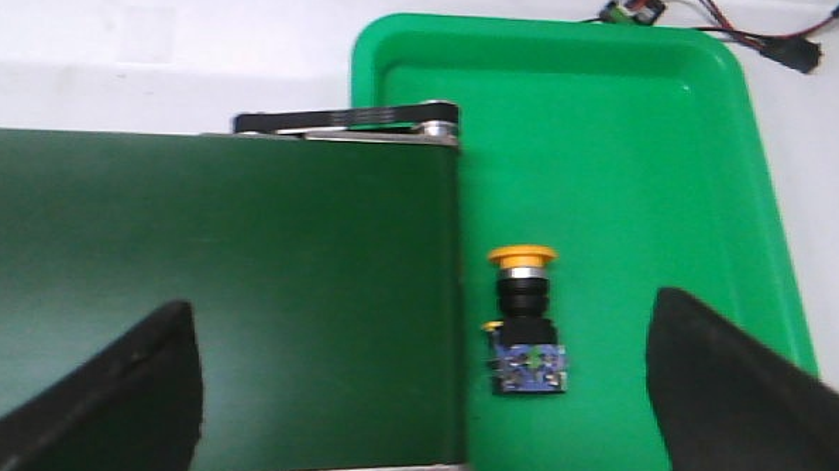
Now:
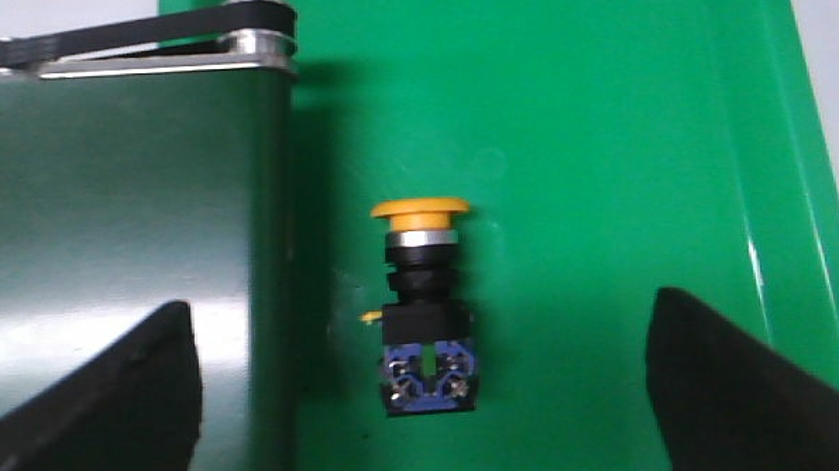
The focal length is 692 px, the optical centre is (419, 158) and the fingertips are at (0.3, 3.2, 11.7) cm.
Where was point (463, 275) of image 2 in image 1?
[550, 302]
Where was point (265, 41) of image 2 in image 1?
[445, 129]
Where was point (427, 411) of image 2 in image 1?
[534, 391]
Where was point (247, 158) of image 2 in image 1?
[435, 204]
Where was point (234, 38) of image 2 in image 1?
[424, 126]
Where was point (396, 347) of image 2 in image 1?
[509, 348]
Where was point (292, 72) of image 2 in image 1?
[459, 151]
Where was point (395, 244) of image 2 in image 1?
[506, 277]
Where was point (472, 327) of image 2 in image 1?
[559, 338]
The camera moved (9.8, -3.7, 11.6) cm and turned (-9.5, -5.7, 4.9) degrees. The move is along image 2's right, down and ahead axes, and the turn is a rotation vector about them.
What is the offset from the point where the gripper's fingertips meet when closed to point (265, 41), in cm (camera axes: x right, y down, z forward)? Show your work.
In image 1: (445, 129)
Lens distortion: small
Without the rotation = (445, 129) rotated by (9.5, 5.7, -4.9) degrees = (508, 6)
Parallax in x = 508 − 265 = 243 px
Pixels from centre = 508 − 419 = 89 px
Depth = (focal length × move right − pixels from centre × move ahead) ÷ parallax = (692 × 9.8 − 89 × 11.6) ÷ 243 = (6781.6 − 1032.4) ÷ 243 = 5749.2 ÷ 243 = 23.7 cm
Right of the camera = (x − centre x) × depth ÷ focal length = (265 − 419) × 23.7 ÷ 692 = -5.3 cm
Down from the camera = (y − centre y) × depth ÷ focal length = (41 − 158) × 23.7 ÷ 692 = -4.0 cm
Offset = (right, down, depth) − fingertips = (-5.3, -4.0, 23.7) − (0.3, 3.2, 11.7) = (-5.6, -7.2, 12.0) cm
Between the fingers? no
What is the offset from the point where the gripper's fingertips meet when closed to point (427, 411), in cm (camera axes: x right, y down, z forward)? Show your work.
In image 1: (534, 391)
Lens distortion: small
Without the rotation = (534, 391) rotated by (9.5, 5.7, -4.9) degrees = (615, 260)
Parallax in x = 615 − 427 = 188 px
Pixels from centre = 615 − 419 = 196 px
Depth = (focal length × move right − pixels from centre × move ahead) ÷ parallax = (692 × 9.8 − 196 × 11.6) ÷ 188 = (6781.6 − 2273.6) ÷ 188 = 4508 ÷ 188 = 24.0 cm
Right of the camera = (x − centre x) × depth ÷ focal length = (427 − 419) × 24.0 ÷ 692 = 0.3 cm
Down from the camera = (y − centre y) × depth ÷ focal length = (411 − 158) × 24.0 ÷ 692 = 8.8 cm
Offset = (right, down, depth) − fingertips = (0.3, 8.8, 24.0) − (0.3, 3.2, 11.7) = (0.0, 5.6, 12.3) cm
Between the fingers? no
